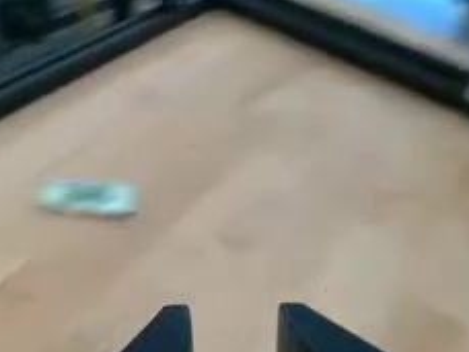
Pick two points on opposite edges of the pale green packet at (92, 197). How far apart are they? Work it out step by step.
Actual size ≈ 6.5 cm
Endpoints: (38, 197), (136, 197)
Apparent size = 136 − 38 = 98 px
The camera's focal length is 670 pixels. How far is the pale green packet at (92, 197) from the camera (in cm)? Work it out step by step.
Distance = focal length × actual size ÷ apparent size = 670 × 6.5 ÷ 98 = 44.4 cm
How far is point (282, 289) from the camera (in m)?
0.41
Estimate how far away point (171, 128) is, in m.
0.53
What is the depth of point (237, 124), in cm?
55.0
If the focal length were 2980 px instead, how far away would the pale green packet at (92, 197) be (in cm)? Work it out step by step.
Distance = focal length × actual size ÷ apparent size = 2980 × 6.5 ÷ 98 = 197.7 cm
